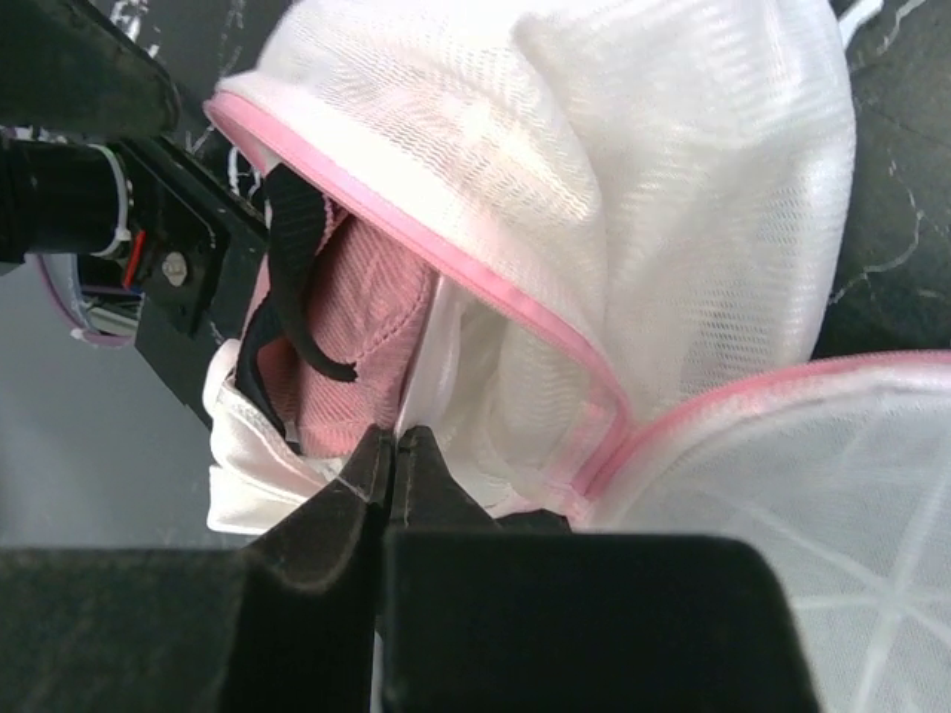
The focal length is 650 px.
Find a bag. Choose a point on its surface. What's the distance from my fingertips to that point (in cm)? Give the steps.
Where the fingertips would meet: at (397, 439), depth ≈ 14.9 cm
Bag: at (559, 164), depth ≈ 12.5 cm
Ahead = object depth - fingertip depth = 12.5 - 14.9 = -2.4 cm
Right of the fingertips ≈ 3.3 cm
Down from the fingertips ≈ -5.6 cm
Straight-line distance = √(ahead² + right² + down²) = √((-2.4)² + 3.3² + (-5.6)²) = 6.9 cm
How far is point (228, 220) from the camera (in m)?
0.34
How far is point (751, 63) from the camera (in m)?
0.14
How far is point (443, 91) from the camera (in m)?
0.13
